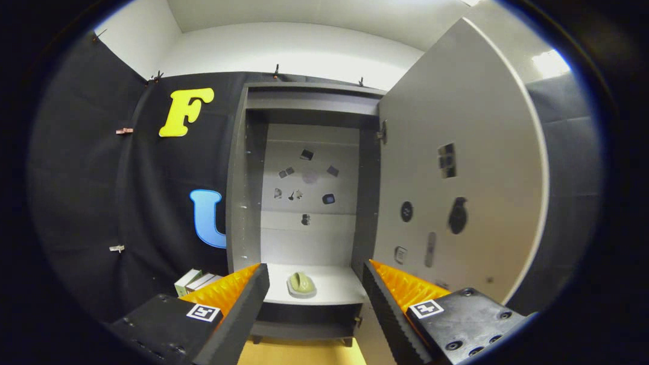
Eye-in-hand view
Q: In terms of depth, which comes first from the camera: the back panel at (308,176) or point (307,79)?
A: The back panel at (308,176).
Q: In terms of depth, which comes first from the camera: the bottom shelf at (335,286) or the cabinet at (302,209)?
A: The bottom shelf.
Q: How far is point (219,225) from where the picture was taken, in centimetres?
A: 77.2 cm.
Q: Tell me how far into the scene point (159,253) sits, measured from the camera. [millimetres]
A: 676 mm.
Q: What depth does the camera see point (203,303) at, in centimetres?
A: 7.4 cm.
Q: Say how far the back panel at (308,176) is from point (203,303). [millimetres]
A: 652 mm.
